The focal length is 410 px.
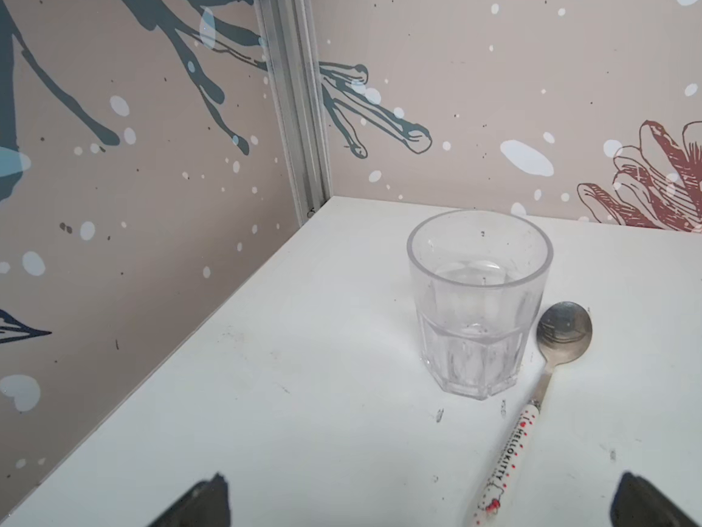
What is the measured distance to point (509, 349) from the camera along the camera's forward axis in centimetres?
22.6

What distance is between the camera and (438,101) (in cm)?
46.2

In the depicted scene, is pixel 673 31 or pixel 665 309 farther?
pixel 673 31

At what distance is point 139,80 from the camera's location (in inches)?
13.75

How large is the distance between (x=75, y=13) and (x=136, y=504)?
28.9cm

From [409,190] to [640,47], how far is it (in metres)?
0.287

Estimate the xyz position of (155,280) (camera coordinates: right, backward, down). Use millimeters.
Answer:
(-160, -383, 13)

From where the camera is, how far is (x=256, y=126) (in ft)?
1.546

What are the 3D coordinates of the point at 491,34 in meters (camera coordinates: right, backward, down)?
(0.148, -0.410, -0.224)

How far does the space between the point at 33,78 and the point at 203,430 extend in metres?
0.228

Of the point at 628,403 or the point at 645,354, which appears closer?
the point at 628,403

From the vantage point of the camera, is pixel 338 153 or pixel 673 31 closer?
pixel 673 31

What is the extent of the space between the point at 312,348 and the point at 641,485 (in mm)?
250

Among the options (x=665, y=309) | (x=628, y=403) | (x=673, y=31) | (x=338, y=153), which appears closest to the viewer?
(x=628, y=403)

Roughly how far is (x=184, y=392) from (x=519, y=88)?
409 millimetres

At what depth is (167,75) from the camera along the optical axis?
37.0 centimetres

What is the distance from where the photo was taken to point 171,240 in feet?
1.288

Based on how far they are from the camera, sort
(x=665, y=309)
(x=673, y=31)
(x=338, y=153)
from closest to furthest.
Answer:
(x=665, y=309) < (x=673, y=31) < (x=338, y=153)

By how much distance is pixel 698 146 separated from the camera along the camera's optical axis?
1.211 ft

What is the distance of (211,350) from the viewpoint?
1.073 feet

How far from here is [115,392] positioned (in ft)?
1.175

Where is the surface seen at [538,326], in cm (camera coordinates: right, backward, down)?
(13.9, -28.3, 4.3)

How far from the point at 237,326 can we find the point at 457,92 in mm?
325
